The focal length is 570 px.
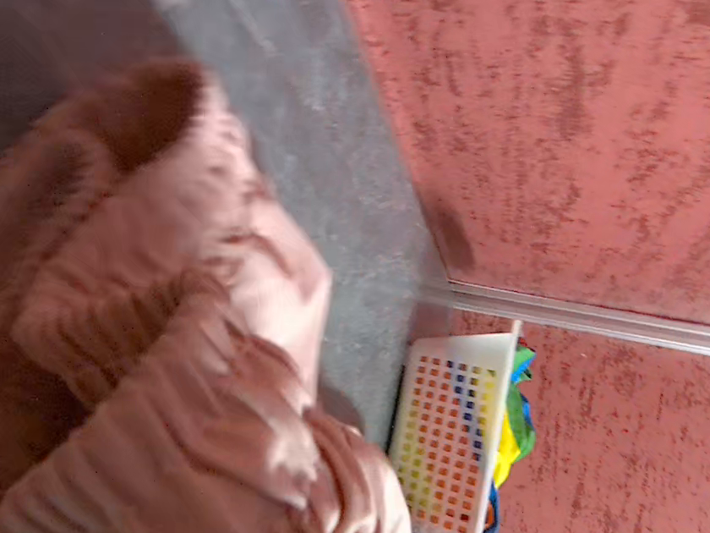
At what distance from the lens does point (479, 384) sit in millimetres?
541

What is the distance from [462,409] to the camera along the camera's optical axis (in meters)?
0.543

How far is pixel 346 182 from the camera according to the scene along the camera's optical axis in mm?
354

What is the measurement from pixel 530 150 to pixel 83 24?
1.253 ft

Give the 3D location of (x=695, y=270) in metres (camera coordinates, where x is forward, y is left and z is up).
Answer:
(0.622, -0.360, -0.006)

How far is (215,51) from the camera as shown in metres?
0.208

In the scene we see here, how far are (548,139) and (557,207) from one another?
0.126m

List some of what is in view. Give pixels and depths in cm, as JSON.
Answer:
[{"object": "white perforated basket", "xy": [449, 496], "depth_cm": 52.7}]

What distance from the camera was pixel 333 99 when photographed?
317 mm

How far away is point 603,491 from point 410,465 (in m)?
0.407

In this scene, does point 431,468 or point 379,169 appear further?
point 431,468

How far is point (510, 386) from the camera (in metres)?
0.556

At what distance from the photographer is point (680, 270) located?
63.3 centimetres

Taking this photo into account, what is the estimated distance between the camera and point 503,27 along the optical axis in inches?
13.74

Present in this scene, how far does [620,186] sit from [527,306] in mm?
418

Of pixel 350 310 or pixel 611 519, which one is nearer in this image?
pixel 350 310

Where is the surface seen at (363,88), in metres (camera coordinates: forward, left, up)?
(0.357, -0.004, 0.101)

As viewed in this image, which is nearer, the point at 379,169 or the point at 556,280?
the point at 379,169
